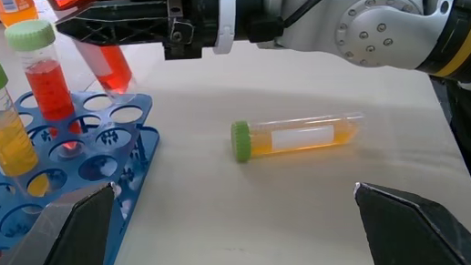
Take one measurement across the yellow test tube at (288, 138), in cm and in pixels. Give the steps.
Physical size ≈ 11.4 cm
Edges: (231, 142), (355, 134)
Size in pixels = sqrt((355 - 231)^2 + (142 - 134)^2) = 124 px
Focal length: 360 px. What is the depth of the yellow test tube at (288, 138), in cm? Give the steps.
Depth = focal length * physical size / size in pixels = 360 * 11.4 / 124 = 33.1 cm
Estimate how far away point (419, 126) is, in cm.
35.9
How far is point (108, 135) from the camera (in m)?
0.290
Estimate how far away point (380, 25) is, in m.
0.233
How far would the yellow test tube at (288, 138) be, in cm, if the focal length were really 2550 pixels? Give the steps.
Depth = focal length * physical size / size in pixels = 2550 * 11.4 / 124 = 234.4 cm
